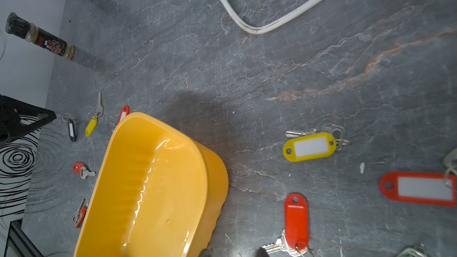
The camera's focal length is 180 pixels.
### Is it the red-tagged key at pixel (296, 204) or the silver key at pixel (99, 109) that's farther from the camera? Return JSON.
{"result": "silver key"}

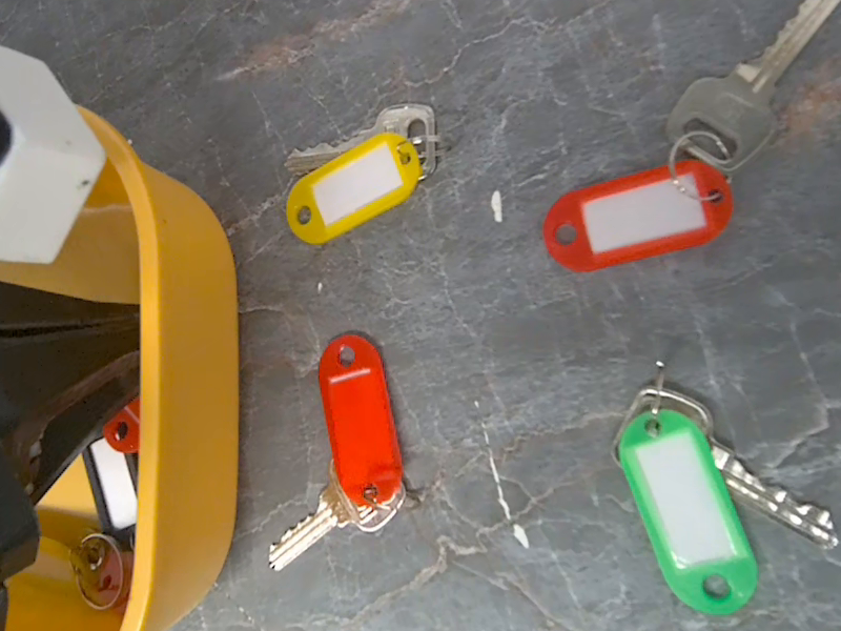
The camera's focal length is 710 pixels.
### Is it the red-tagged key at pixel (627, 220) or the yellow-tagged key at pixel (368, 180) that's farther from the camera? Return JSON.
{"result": "yellow-tagged key"}

